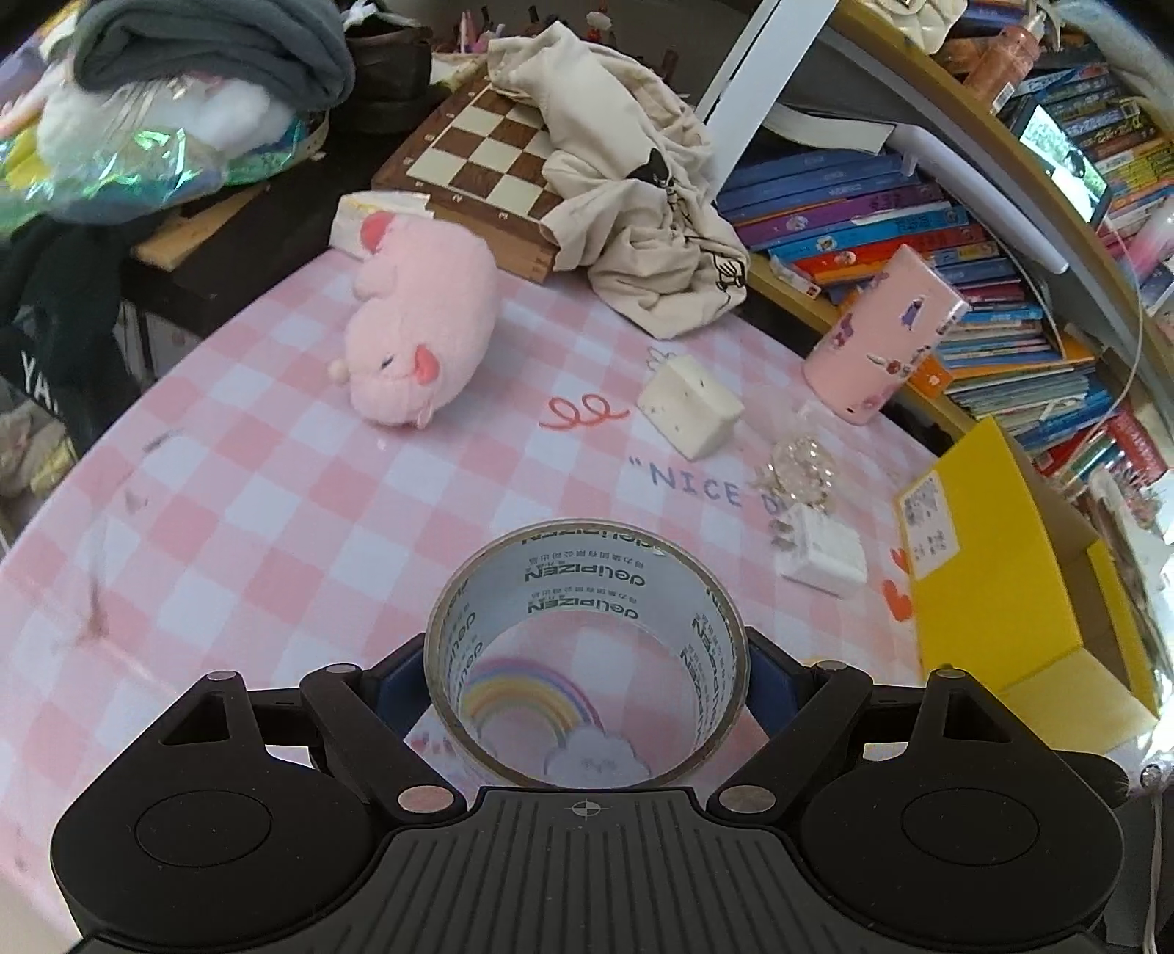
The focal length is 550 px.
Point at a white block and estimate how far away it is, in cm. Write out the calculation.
Pixel: (687, 402)
Edge pixels: (664, 435), (715, 378)
Size in the image = sqrt((715 - 664)^2 + (435 - 378)^2) = 76 px
Physical size: about 4.6 cm
Depth = focal length * physical size / size in the image = 550 * 4.6 / 76 = 33.3 cm
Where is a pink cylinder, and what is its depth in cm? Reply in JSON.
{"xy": [886, 332], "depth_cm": 40.1}
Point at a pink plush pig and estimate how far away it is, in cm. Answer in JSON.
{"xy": [422, 326], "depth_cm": 22.0}
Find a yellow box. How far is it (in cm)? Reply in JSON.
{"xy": [1021, 601], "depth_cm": 25.3}
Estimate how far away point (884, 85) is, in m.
0.434
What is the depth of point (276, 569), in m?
0.188
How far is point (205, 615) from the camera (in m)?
0.165
